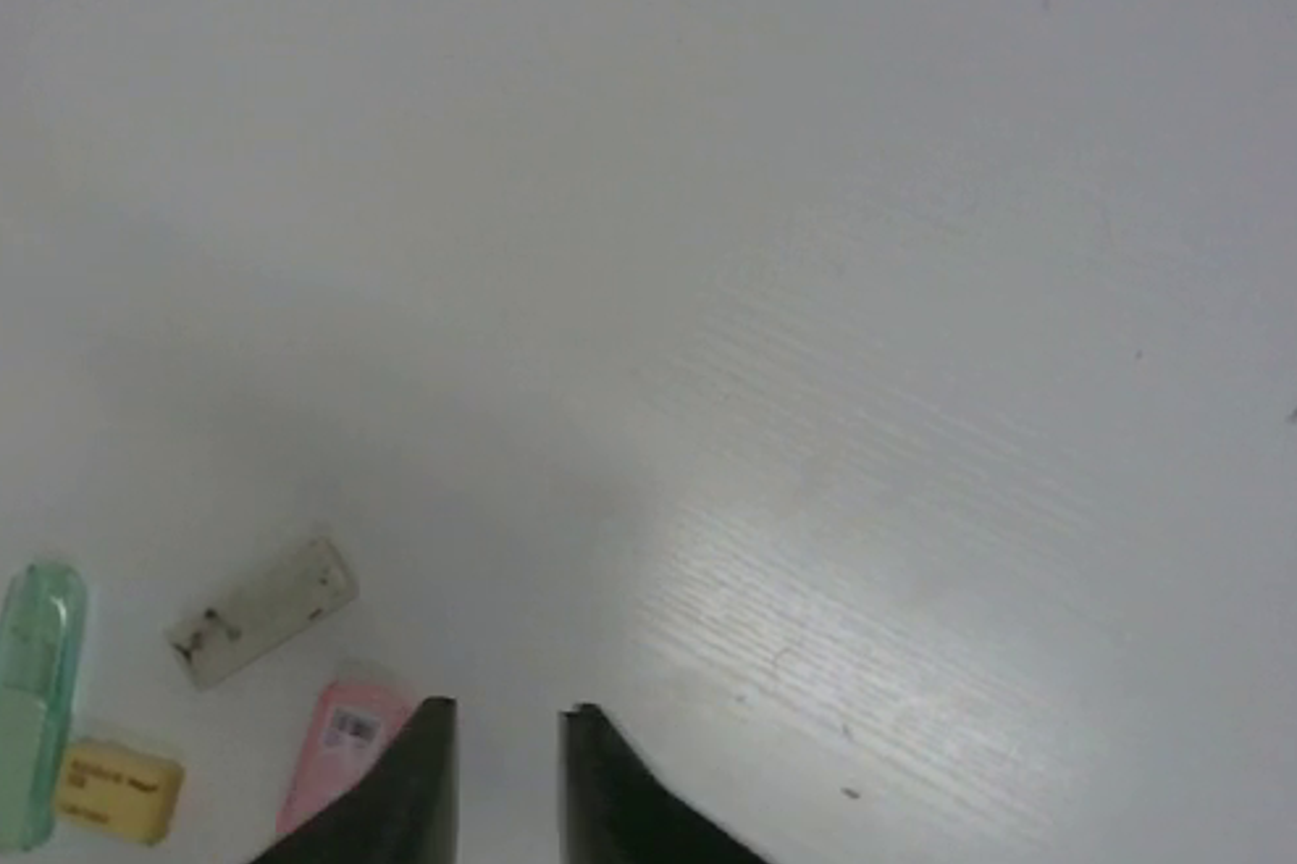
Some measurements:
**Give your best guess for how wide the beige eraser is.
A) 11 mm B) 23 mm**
B) 23 mm

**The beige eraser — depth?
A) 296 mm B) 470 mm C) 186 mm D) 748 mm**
A) 296 mm

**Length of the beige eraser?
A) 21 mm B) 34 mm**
B) 34 mm

